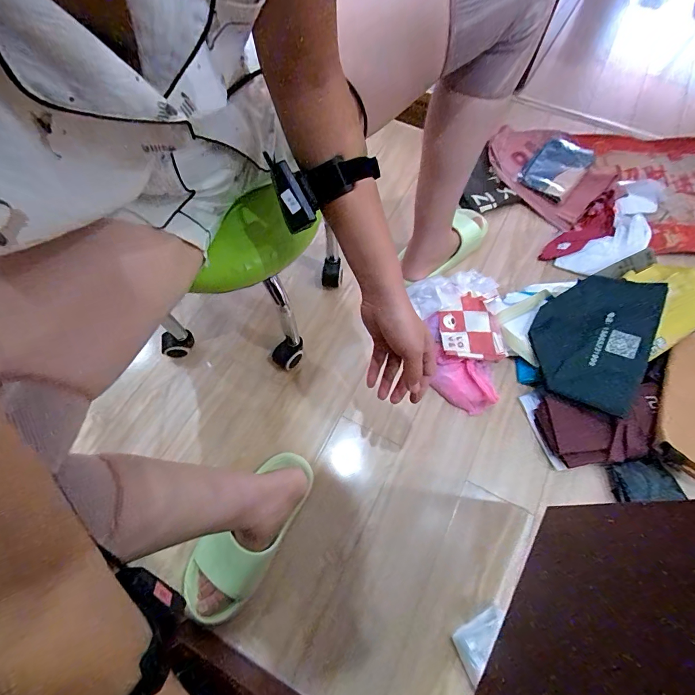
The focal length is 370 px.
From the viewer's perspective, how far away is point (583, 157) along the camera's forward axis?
0.896m

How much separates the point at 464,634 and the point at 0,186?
2.301 ft

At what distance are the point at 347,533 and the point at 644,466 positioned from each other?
0.522 metres

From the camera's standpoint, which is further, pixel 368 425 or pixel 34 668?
pixel 368 425

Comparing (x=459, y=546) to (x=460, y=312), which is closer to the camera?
(x=459, y=546)

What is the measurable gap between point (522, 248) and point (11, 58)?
34.74 inches

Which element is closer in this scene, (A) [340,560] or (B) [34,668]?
(B) [34,668]

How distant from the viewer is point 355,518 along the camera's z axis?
25.03 inches

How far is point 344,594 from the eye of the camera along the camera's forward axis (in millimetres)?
594

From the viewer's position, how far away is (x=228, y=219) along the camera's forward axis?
519 mm

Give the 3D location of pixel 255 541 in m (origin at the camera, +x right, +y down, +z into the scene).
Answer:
(-0.134, 0.280, 0.539)

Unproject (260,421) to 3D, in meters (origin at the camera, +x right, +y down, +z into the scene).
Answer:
(-0.166, 0.141, 0.708)

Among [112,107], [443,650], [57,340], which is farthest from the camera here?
[443,650]

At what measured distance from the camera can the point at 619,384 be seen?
2.185 feet

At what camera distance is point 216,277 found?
0.507 metres

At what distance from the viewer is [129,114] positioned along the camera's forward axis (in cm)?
21.2

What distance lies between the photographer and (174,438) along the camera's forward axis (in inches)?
27.01

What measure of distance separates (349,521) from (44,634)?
18.53 inches

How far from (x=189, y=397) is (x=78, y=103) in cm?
59.5

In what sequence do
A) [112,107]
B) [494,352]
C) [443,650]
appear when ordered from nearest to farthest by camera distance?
[112,107] < [443,650] < [494,352]

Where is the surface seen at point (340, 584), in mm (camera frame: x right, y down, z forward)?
(-12, 382, 600)

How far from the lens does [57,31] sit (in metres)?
0.170

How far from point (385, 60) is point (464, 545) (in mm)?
748
